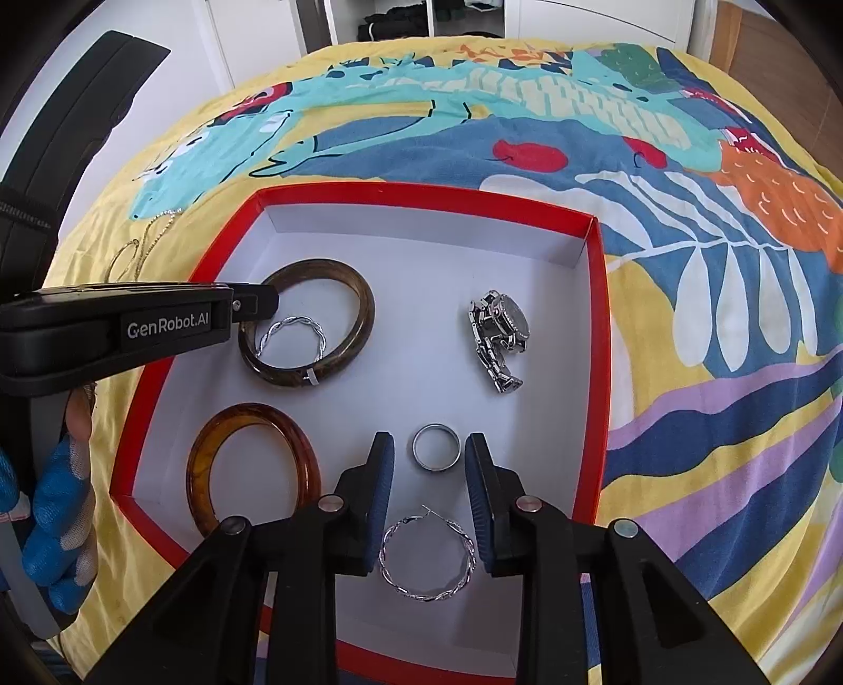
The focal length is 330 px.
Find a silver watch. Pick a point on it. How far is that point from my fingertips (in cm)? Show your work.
Where the fingertips would meet: at (431, 448), depth ≈ 12.9 cm
Silver watch: at (498, 336), depth ≈ 14.3 cm
Ahead = object depth - fingertip depth = 14.3 - 12.9 = 1.4 cm
Right of the fingertips ≈ 3.0 cm
Down from the fingertips ≈ -4.6 cm
Distance = √(ahead² + right² + down²) = √(1.4² + 3.0² + (-4.6)²) = 5.7 cm
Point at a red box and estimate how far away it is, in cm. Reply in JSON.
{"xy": [597, 336], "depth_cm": 11.8}
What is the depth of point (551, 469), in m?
0.121
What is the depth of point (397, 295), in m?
0.166
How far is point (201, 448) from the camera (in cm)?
13.0
